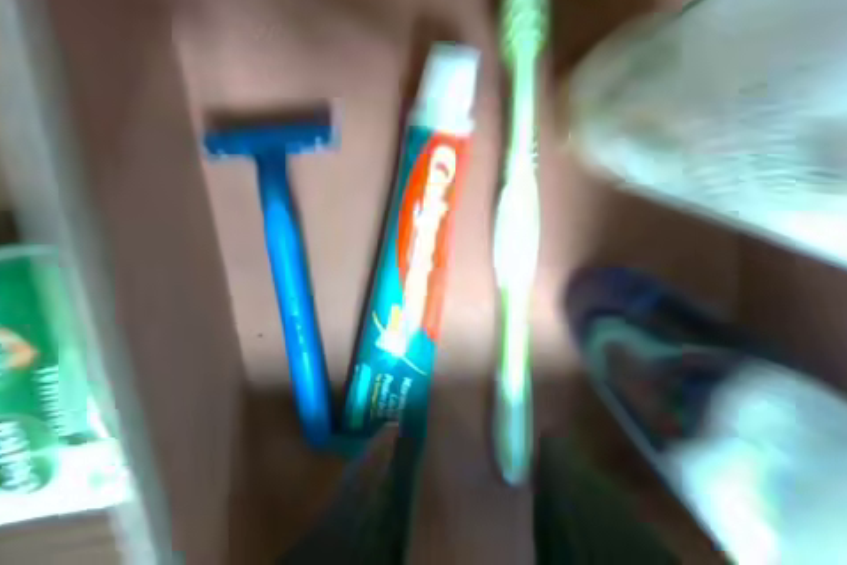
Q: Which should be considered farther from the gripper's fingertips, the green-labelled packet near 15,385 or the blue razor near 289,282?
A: green-labelled packet
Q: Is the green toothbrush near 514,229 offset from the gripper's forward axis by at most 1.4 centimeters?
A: No
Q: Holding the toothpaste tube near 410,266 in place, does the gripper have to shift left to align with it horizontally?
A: Yes
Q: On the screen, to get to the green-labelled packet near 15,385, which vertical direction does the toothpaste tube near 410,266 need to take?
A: down
